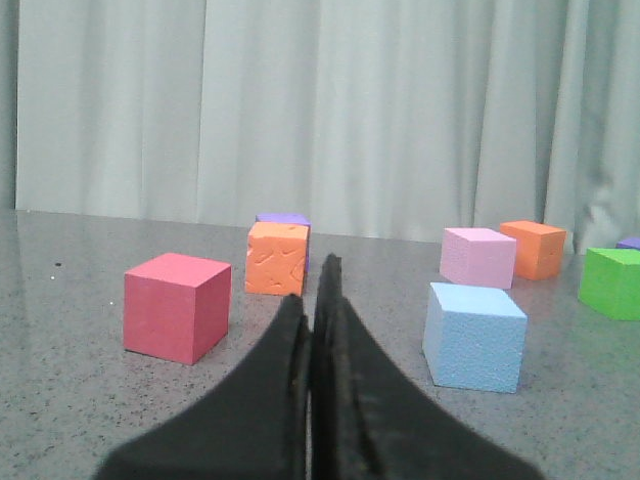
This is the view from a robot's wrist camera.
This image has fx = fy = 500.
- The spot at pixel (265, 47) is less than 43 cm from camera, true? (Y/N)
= N
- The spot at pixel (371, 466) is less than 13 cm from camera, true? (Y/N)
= Y
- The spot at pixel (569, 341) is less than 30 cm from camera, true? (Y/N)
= N
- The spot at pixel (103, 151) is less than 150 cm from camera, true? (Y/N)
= Y
